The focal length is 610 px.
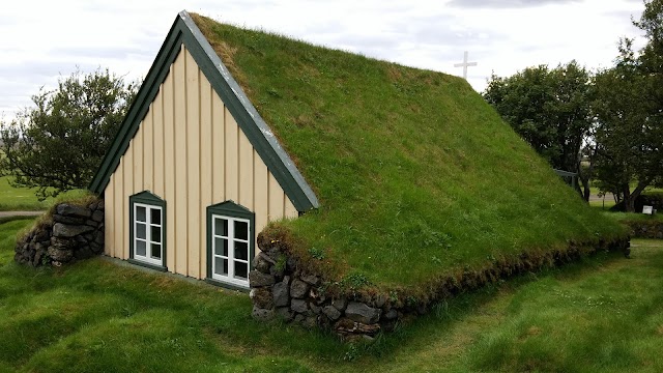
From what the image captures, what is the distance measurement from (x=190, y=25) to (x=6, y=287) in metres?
8.38

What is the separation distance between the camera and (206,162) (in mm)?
14750

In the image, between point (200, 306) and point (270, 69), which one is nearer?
point (200, 306)

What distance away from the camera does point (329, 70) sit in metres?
18.6

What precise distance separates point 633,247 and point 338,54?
13957mm

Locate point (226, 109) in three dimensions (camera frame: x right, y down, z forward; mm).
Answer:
(-2444, -1794, 14180)

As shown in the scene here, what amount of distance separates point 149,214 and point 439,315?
8.34 metres

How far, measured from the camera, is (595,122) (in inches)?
1352

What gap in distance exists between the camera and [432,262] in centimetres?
1272

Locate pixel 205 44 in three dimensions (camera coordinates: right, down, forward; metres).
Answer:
(-3.06, -3.46, 14.82)

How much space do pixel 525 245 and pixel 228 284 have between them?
24.9 feet

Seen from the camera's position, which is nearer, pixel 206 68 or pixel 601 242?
pixel 206 68

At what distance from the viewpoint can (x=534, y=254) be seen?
15.7 meters

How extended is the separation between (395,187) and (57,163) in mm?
20793

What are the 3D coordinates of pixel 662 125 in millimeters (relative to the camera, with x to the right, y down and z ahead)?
(9147, -1675, 16859)

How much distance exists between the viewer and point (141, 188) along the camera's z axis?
654 inches

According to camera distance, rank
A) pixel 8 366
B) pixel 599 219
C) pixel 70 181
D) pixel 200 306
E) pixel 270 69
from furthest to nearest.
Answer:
1. pixel 70 181
2. pixel 599 219
3. pixel 270 69
4. pixel 200 306
5. pixel 8 366

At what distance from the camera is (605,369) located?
31.5ft

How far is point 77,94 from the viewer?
30234 mm

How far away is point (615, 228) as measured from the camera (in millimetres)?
20359

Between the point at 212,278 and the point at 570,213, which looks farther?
the point at 570,213

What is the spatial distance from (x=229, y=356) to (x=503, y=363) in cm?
483

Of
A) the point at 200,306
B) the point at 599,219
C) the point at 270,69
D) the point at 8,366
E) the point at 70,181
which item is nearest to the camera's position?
the point at 8,366
